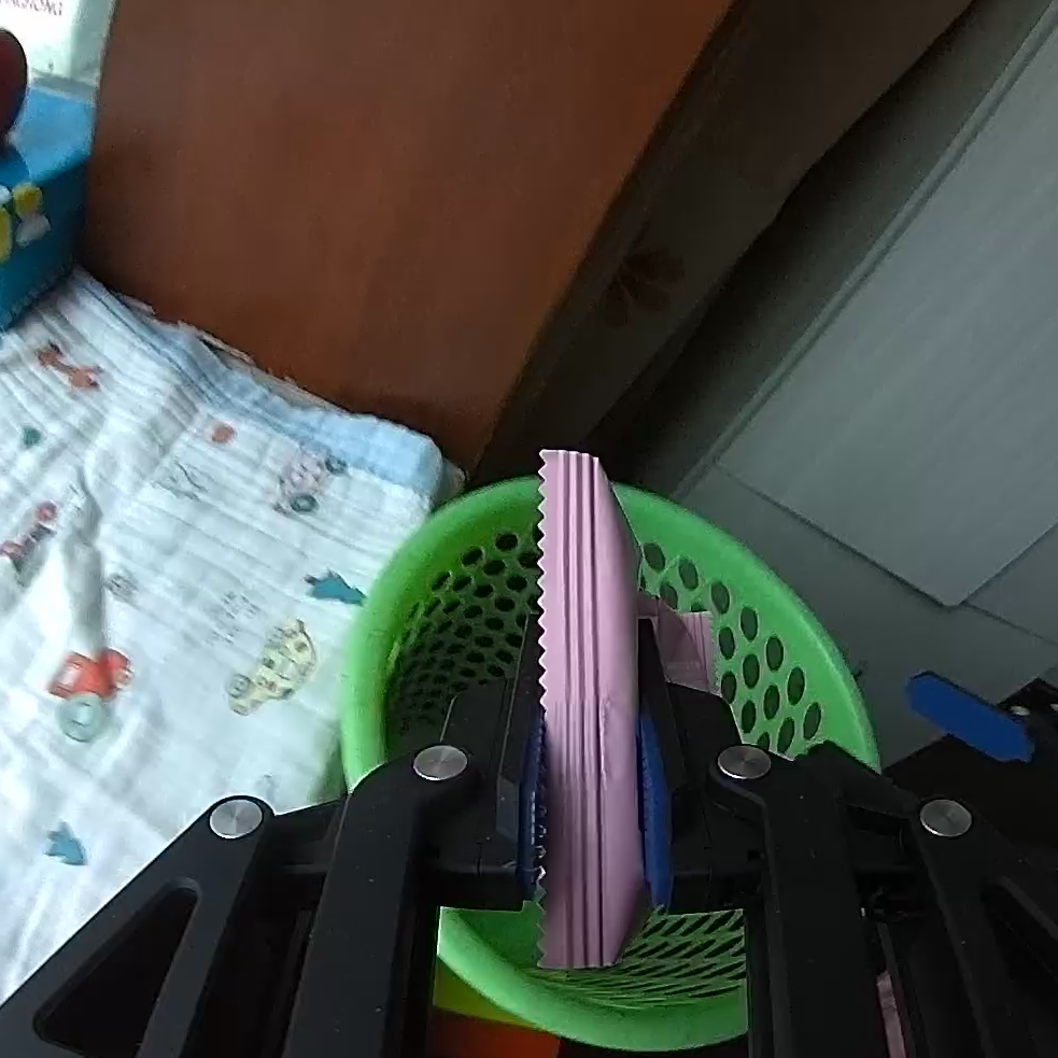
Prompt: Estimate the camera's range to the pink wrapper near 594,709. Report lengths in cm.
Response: 9.6 cm.

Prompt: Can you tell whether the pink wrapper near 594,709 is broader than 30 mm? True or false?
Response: false

